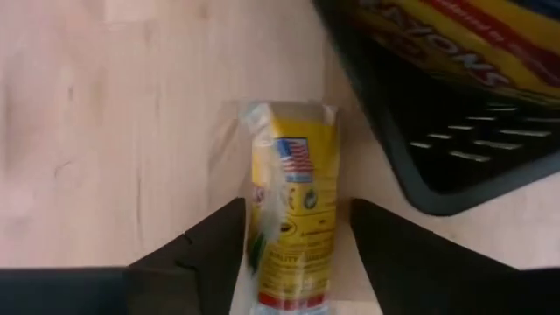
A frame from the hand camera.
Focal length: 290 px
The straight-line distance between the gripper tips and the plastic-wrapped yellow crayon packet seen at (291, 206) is 2.4 cm.
